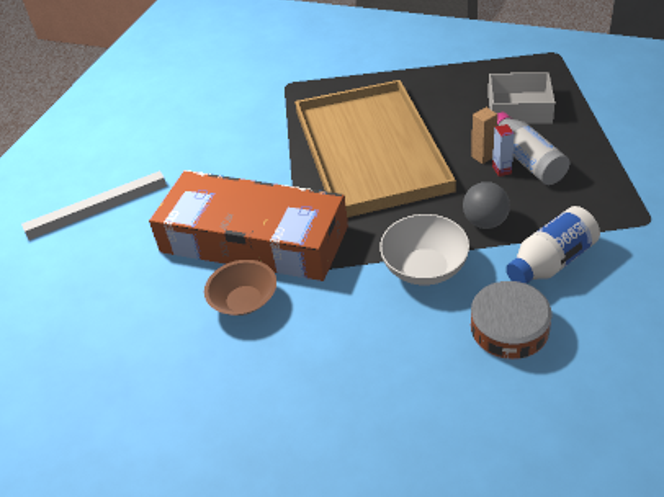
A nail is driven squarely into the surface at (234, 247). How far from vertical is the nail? about 90°
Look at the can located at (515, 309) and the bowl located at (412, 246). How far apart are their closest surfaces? about 4 cm
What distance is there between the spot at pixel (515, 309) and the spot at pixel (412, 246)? about 17 cm
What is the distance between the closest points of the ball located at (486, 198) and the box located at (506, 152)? about 6 cm
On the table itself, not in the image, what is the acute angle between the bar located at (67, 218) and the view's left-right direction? about 28°
